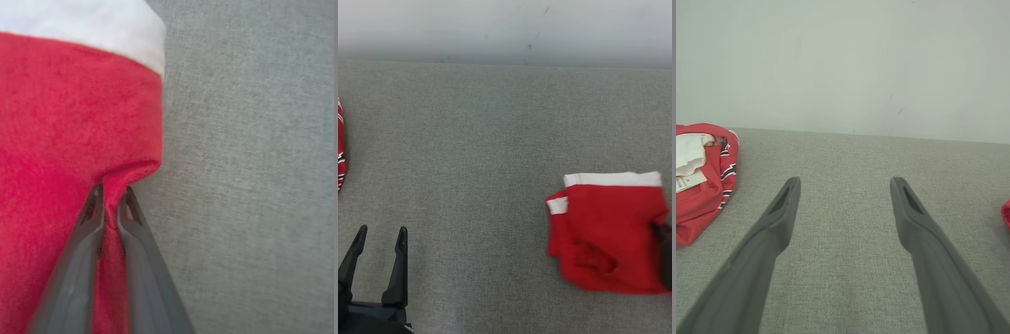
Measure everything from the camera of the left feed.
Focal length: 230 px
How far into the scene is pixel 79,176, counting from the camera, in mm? Approx. 97 millimeters.
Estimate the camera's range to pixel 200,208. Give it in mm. Approx. 107 millimeters.
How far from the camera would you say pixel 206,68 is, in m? Approx. 0.127 meters.
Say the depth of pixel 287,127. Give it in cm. Approx. 12.3 centimeters.
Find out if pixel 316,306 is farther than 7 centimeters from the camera Yes.
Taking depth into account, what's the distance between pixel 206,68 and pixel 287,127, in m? Approx. 0.050 meters.
